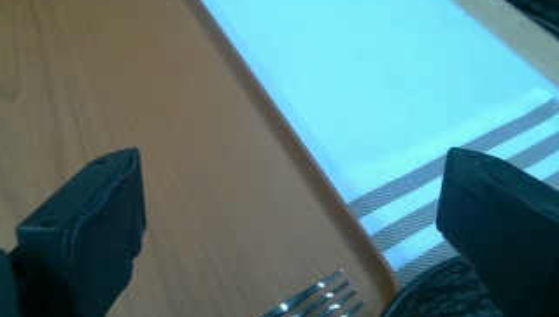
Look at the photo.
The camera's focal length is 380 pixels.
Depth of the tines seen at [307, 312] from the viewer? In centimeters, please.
approximately 19.2 cm
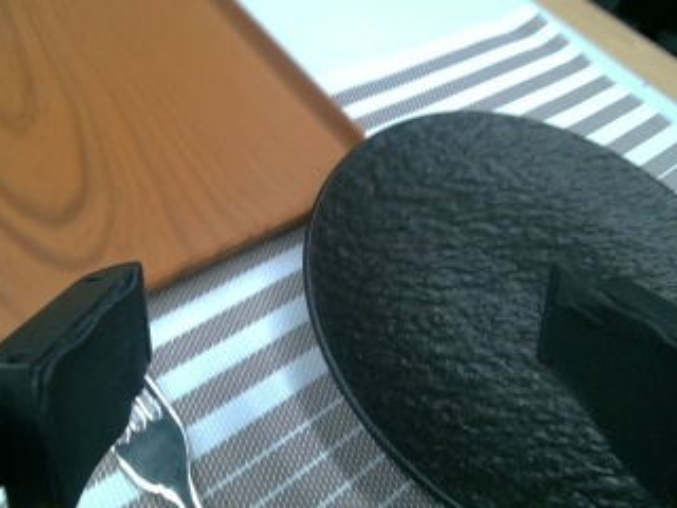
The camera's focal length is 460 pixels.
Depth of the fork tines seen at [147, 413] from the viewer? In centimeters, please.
approximately 16.3 cm
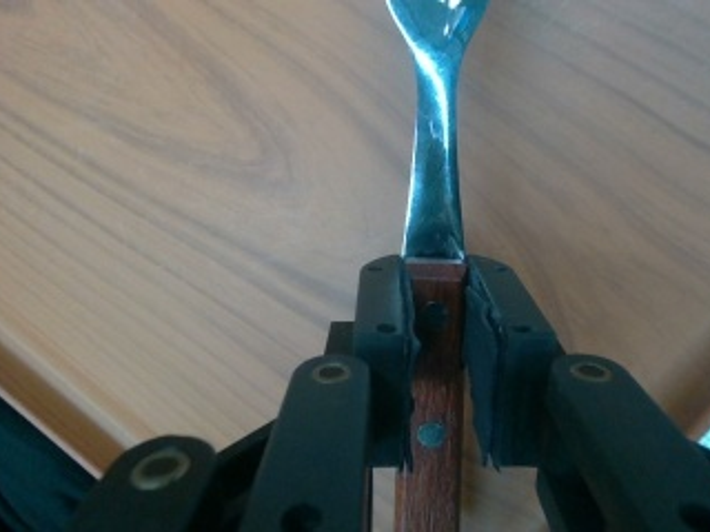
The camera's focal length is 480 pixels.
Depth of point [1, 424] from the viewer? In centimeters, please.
approximately 26.6 cm
